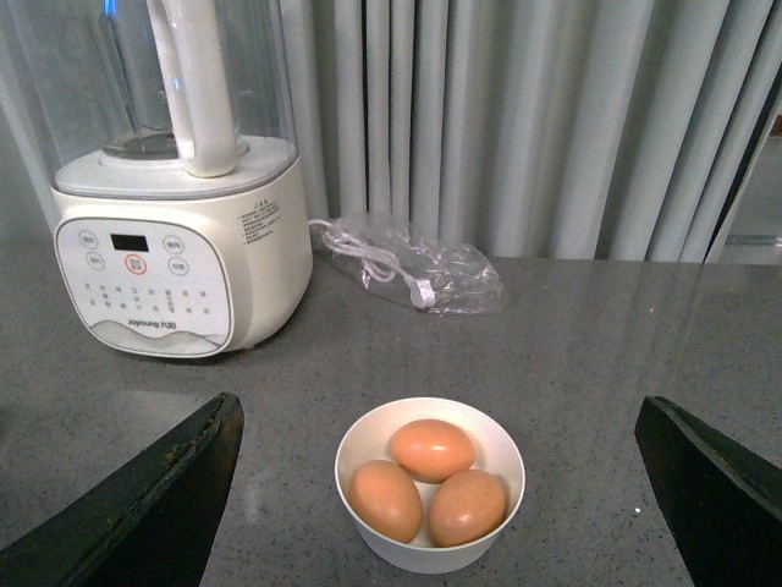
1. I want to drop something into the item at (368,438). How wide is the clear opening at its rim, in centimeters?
roughly 11.0 cm
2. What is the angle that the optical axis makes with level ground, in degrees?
roughly 30°
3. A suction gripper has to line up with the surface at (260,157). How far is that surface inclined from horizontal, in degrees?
roughly 9°
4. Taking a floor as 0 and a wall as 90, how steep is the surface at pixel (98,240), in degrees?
roughly 89°
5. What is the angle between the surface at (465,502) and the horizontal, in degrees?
roughly 8°
